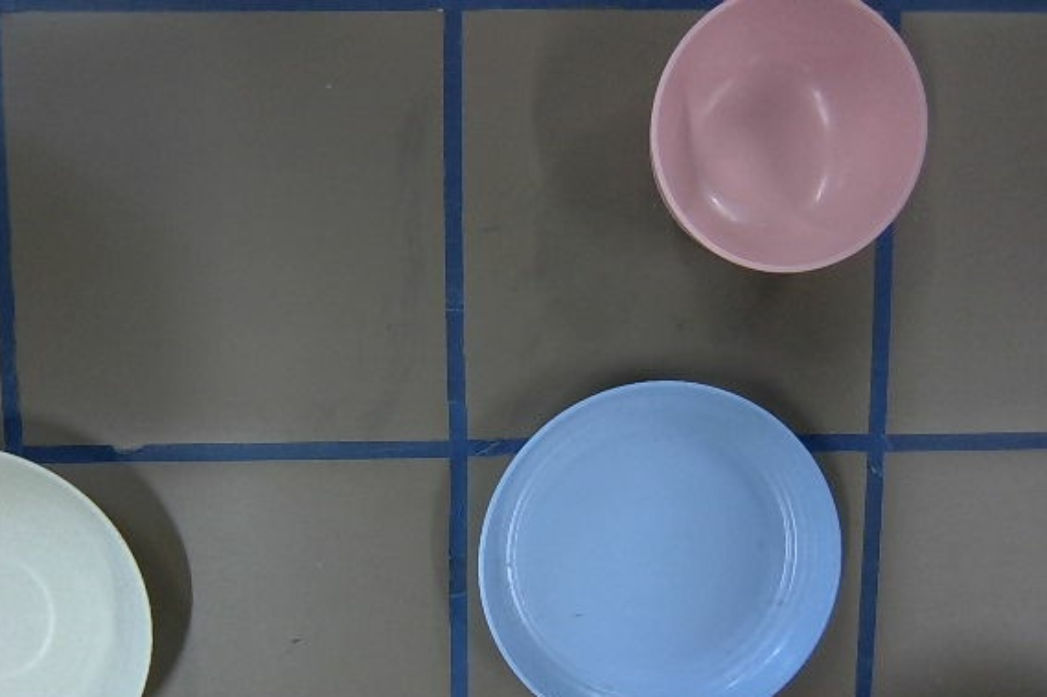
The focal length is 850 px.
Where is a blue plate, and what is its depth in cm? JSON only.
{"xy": [661, 558], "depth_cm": 49.4}
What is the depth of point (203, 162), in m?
0.462
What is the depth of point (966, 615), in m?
0.505
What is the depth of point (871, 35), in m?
0.425
